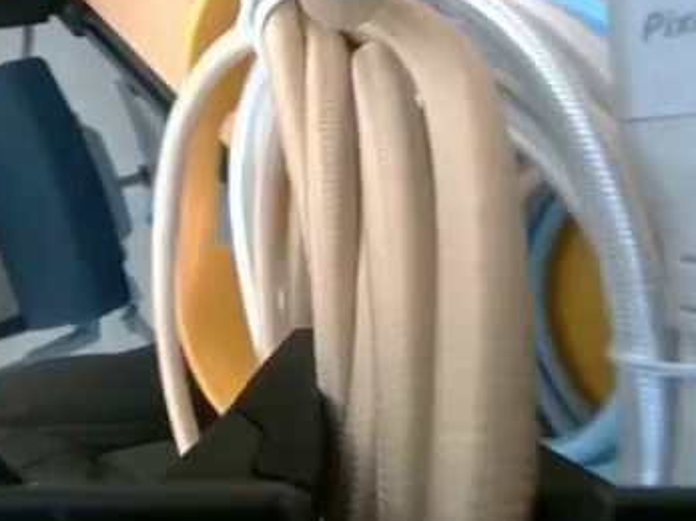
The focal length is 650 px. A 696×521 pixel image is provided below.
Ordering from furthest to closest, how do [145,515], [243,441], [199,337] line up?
[199,337] → [243,441] → [145,515]

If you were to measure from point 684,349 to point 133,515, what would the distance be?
0.293 feet

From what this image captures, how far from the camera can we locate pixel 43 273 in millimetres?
1270

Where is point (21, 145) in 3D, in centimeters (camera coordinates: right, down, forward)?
(-62.1, -21.9, 115.6)

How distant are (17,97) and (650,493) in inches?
49.78

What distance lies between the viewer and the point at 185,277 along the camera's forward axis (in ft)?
0.637

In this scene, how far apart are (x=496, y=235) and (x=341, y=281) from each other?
0.068ft

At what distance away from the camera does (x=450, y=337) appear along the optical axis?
7.0 cm

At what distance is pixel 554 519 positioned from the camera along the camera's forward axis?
4.3 centimetres

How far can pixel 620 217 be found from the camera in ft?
0.324

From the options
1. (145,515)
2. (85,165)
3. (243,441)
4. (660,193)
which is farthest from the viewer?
(85,165)

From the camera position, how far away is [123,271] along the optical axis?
120.3cm

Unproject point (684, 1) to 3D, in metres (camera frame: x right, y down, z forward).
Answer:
(0.043, -0.034, 0.089)

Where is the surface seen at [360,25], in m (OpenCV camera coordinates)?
(0.001, -0.032, 0.088)

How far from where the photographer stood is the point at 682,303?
3.87 inches

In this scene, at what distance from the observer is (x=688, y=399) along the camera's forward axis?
9.9cm

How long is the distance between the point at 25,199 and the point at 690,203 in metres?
1.324

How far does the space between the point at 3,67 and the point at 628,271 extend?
125.8cm

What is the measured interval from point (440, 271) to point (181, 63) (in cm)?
24.1

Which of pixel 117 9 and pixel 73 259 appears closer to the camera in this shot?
pixel 117 9

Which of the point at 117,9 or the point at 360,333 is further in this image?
the point at 117,9

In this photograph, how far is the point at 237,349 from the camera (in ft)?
0.666
